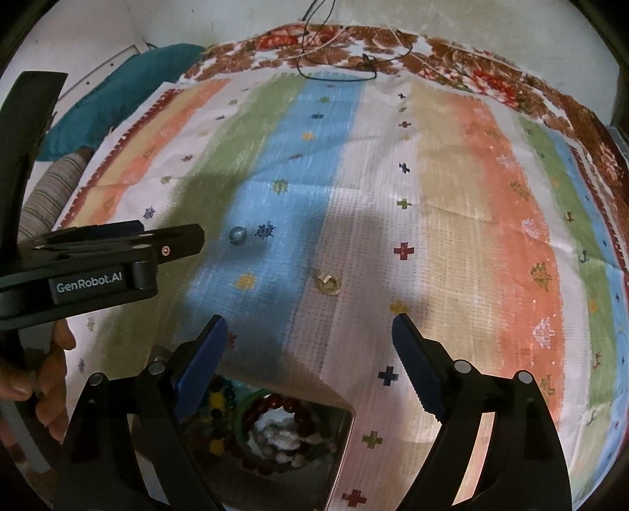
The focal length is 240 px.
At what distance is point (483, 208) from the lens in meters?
0.237

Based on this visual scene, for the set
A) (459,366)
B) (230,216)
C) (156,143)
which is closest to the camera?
(459,366)

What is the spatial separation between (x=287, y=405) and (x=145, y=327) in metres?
0.165

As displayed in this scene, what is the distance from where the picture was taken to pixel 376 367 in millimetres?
175

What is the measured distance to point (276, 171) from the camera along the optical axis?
0.288m

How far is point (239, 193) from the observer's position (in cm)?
28.0

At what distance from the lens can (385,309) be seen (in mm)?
197

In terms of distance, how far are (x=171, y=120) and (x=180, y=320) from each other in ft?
1.540

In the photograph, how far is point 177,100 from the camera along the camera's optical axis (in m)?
0.484

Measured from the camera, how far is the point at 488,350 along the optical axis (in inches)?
6.60

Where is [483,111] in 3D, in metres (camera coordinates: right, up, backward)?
(0.369, 0.317, -0.356)

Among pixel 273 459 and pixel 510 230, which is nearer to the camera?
pixel 273 459

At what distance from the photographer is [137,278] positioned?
0.235 feet

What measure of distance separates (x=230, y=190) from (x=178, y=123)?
0.304m

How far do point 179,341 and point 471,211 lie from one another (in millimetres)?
343

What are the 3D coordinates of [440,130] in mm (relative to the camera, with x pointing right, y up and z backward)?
(208, 207, -317)

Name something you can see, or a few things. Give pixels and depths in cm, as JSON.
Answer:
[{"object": "striped cloth", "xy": [452, 189], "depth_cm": 25.3}]

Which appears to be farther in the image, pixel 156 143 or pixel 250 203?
pixel 156 143
